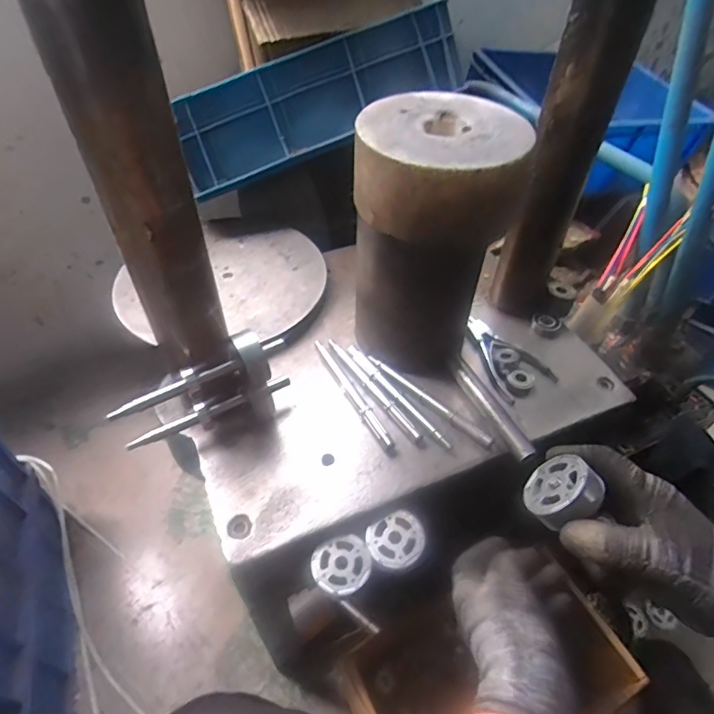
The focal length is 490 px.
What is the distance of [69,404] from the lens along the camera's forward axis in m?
1.026

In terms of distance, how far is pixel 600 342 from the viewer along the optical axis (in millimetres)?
701

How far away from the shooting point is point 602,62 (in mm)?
412

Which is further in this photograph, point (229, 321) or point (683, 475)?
point (683, 475)

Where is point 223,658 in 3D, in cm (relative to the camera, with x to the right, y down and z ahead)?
(-20.2, 45.4, 74.3)

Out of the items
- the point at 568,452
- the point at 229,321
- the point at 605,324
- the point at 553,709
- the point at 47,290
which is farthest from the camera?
the point at 47,290

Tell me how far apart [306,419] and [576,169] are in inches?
14.75

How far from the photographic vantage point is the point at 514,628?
34.1cm

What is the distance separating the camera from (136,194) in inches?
13.09

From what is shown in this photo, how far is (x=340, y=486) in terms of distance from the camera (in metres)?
0.465

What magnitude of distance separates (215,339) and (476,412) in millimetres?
274

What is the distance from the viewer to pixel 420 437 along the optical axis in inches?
19.58

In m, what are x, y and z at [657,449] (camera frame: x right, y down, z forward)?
(0.431, 0.132, 0.707)

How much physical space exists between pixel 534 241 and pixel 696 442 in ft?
1.224

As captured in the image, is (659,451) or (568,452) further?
(659,451)

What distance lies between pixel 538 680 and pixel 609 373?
35.2 centimetres

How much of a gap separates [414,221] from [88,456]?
86.9 centimetres

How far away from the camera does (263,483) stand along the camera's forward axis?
1.508 feet

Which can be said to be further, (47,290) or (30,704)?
(47,290)

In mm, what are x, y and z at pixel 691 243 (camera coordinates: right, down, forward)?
(391, -133, 576)

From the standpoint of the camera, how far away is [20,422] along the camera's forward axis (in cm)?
102.0

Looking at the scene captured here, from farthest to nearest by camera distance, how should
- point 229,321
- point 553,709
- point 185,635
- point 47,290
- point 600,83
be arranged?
point 47,290, point 185,635, point 229,321, point 600,83, point 553,709

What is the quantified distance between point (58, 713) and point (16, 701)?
117 mm
